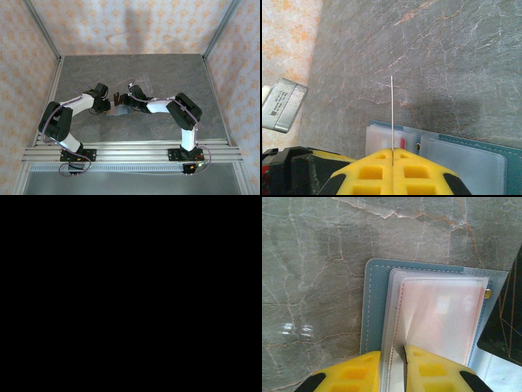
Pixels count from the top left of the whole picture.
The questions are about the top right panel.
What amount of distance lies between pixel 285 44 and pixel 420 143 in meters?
0.540

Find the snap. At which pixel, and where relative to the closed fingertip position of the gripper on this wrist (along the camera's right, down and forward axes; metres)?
[417,146], offset (0.021, 0.011, 0.051)

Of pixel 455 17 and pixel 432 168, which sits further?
pixel 455 17

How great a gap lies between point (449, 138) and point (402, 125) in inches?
2.18

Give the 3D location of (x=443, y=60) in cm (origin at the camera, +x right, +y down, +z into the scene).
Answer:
(4.5, -3.2, 14.2)

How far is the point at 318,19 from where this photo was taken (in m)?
0.538

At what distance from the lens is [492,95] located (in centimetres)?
10.9

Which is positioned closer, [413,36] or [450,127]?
[450,127]

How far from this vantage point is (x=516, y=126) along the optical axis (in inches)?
3.84

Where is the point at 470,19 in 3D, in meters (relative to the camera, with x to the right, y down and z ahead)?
(0.063, -0.063, 0.129)

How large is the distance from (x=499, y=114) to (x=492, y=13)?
0.075m

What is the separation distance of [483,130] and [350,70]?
0.223 meters

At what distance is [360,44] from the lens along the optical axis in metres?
0.260

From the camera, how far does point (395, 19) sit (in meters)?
0.202

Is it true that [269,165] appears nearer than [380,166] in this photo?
No

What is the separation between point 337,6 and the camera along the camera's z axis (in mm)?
375

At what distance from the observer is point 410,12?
18.4 cm

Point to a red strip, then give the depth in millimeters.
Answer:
[402,143], 151 millimeters

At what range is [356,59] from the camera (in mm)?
263
